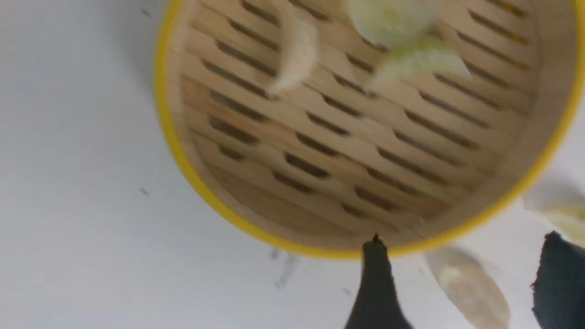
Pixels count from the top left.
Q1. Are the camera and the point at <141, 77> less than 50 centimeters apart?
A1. Yes

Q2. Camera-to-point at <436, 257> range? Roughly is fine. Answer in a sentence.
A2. The range from the camera to the point at <436, 257> is 29 centimeters.

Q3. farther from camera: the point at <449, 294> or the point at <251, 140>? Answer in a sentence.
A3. Of the two, the point at <449, 294> and the point at <251, 140>, the farther is the point at <449, 294>.

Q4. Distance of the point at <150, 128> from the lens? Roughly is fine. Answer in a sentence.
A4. The point at <150, 128> has a depth from the camera of 27 centimeters.

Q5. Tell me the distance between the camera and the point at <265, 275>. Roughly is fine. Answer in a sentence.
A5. The camera is separated from the point at <265, 275> by 28 centimeters.

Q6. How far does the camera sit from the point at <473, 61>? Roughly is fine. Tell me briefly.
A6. The point at <473, 61> is at a depth of 24 centimeters.

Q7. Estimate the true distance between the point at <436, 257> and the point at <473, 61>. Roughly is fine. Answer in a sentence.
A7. In the real scene, the point at <436, 257> and the point at <473, 61> are separated by 13 centimeters, point to point.

